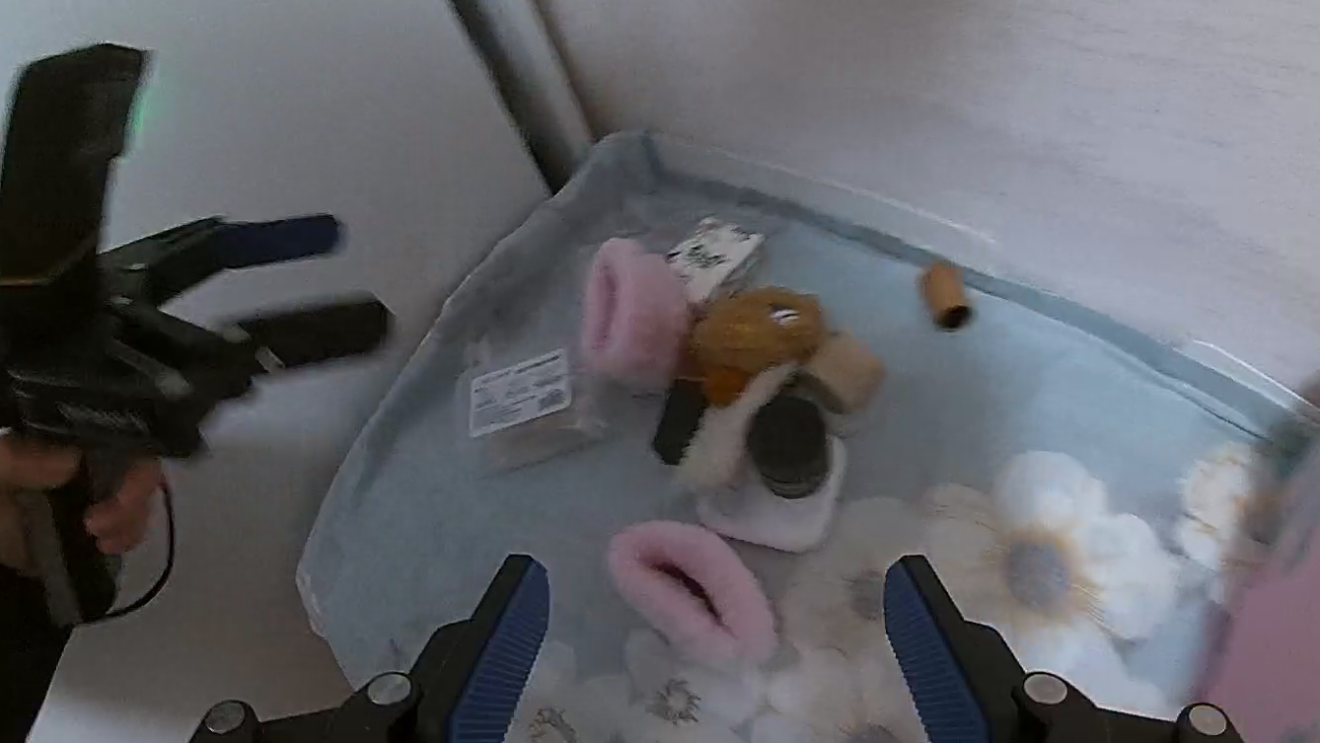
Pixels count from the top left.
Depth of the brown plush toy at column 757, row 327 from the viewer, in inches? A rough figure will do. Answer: About 11 inches.
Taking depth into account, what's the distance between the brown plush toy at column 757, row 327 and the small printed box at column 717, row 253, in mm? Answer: 96 millimeters or so.
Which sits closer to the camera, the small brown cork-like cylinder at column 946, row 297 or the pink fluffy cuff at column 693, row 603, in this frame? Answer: That's the pink fluffy cuff.
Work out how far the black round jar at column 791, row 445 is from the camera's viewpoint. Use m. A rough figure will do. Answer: The depth is 0.25 meters.
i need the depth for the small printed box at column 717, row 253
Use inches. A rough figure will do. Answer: It's roughly 14 inches from the lens.
